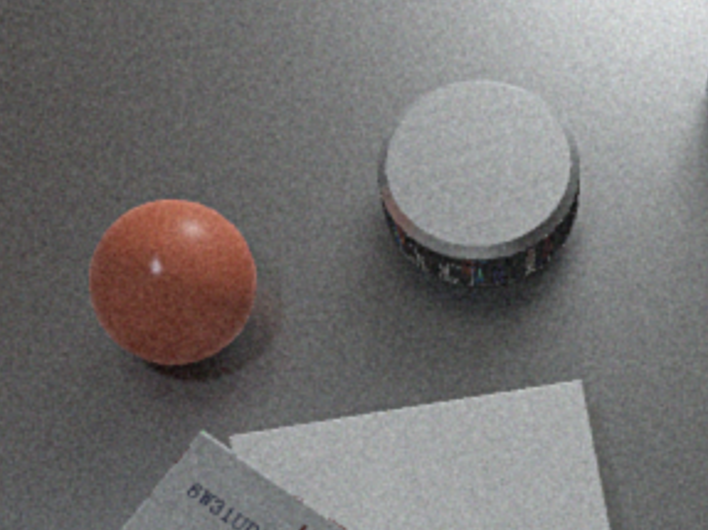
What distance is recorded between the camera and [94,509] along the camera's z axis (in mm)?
652

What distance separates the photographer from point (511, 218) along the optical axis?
25.55 inches

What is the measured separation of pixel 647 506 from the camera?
0.627 meters

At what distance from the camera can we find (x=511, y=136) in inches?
26.18

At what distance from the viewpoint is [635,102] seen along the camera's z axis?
2.317ft

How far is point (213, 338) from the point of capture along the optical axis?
25.06 inches

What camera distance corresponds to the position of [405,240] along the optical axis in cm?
66.4
